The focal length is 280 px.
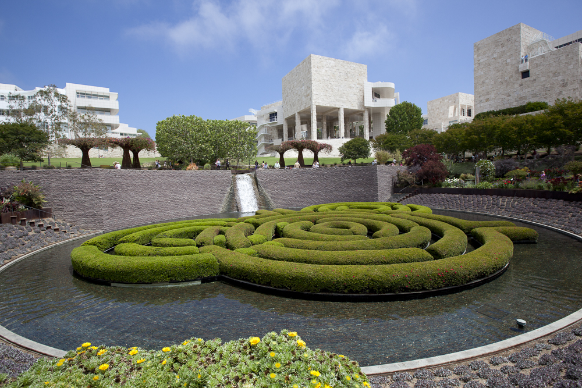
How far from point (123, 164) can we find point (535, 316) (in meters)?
30.1

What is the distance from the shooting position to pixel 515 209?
19719 mm

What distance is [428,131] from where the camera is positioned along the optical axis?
162ft

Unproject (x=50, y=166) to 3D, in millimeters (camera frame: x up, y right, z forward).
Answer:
(2218, -19064, 22250)

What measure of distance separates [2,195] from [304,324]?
73.3 ft

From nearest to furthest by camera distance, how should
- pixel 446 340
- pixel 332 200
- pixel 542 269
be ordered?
pixel 446 340 → pixel 542 269 → pixel 332 200

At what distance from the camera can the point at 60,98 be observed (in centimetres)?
5503

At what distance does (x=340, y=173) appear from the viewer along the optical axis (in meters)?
31.8

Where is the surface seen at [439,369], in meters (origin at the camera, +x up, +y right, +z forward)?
(-3.03, 2.56, 4.84)

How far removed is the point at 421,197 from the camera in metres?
28.5

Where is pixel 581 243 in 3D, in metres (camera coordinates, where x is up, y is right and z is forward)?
(-2.25, 13.20, 12.75)

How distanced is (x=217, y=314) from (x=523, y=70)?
6256cm

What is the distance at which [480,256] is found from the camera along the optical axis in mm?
9141

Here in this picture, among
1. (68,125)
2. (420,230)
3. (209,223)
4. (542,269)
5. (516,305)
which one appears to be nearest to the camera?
(516,305)

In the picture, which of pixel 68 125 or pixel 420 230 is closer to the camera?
pixel 420 230

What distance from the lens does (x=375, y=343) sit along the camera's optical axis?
5.95 meters

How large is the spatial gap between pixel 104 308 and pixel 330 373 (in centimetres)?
731

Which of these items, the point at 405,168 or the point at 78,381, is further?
the point at 405,168

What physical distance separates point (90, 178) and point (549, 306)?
24.3 m

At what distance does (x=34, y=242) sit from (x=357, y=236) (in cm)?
1689

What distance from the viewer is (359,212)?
18.9 m

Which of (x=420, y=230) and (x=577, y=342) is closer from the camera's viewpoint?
(x=577, y=342)

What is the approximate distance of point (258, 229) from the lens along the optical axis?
14023mm
